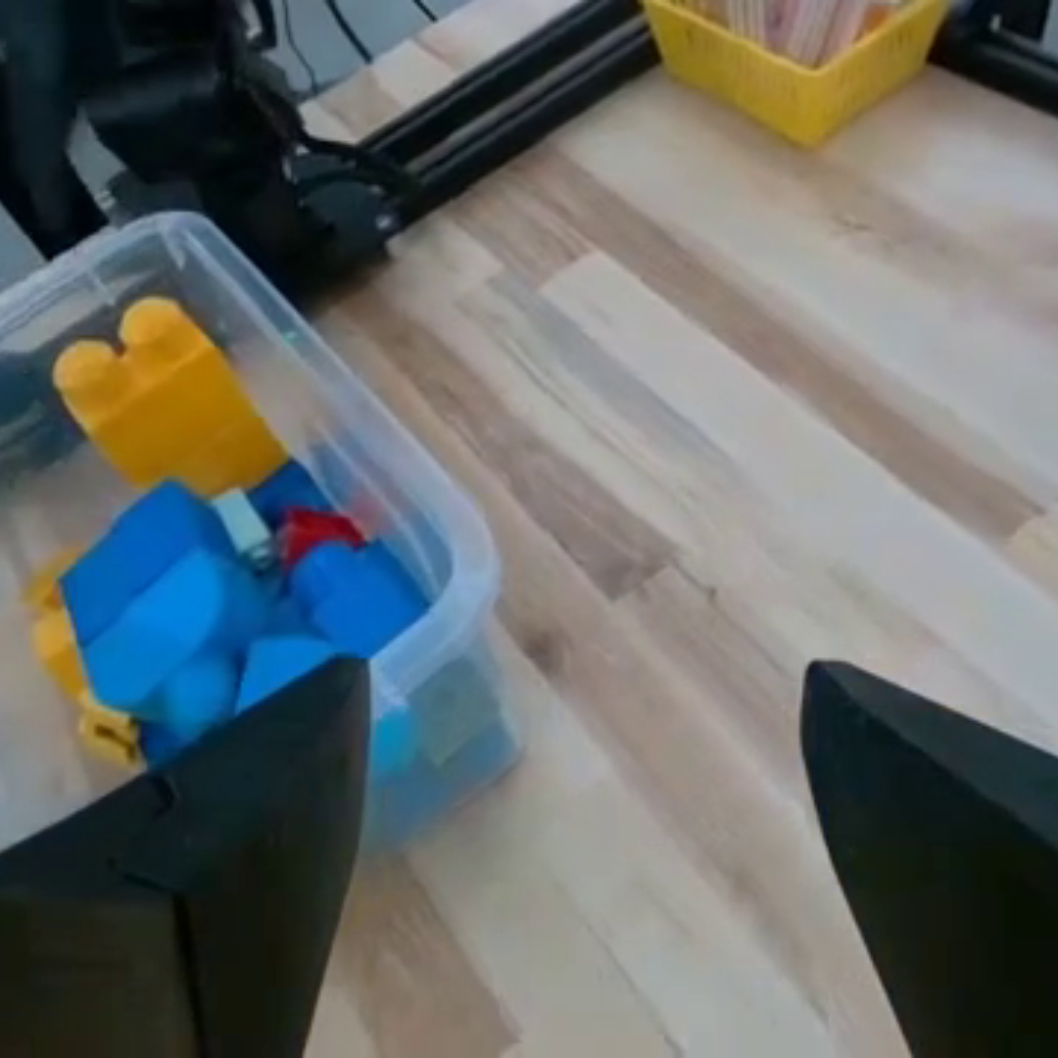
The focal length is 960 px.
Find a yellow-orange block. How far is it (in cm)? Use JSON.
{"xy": [157, 398], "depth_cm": 40.0}
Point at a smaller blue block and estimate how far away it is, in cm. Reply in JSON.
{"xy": [280, 656], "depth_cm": 33.2}
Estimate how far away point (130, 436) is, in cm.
40.3
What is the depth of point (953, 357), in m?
0.444
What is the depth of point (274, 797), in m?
0.073
